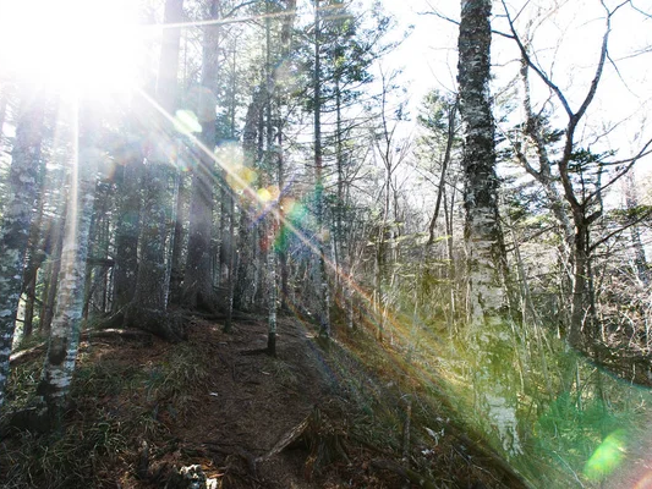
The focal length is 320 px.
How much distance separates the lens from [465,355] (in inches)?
173

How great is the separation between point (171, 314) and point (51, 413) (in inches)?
117

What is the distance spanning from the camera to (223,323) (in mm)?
8468

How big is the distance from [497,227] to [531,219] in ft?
16.1

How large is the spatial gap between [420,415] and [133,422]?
4.45m

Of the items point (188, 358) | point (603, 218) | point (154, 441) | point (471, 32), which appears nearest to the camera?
point (154, 441)

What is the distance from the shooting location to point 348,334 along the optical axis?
10.9 metres

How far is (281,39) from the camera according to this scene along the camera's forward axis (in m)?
9.38

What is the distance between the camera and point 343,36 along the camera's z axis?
10.1 m

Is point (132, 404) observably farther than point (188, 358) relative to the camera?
No

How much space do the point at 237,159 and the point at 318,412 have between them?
35.4 feet

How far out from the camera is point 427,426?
5378 mm

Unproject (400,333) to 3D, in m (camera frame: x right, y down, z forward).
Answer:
(3.37, 3.98, 14.36)

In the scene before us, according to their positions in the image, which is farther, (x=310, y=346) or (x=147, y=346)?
(x=310, y=346)

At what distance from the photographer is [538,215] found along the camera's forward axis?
800 centimetres

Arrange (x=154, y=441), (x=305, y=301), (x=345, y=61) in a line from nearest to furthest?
1. (x=154, y=441)
2. (x=345, y=61)
3. (x=305, y=301)

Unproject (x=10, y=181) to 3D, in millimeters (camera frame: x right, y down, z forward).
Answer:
(-2803, -560, 2996)

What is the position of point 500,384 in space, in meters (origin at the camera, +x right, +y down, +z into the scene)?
(2.12, 1.69, 3.82)

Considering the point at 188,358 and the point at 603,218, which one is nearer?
the point at 188,358

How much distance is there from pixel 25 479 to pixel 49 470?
163 millimetres

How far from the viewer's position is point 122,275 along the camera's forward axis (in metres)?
6.84

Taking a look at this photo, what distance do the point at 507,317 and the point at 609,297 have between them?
19.3 ft

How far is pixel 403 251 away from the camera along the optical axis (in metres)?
12.3
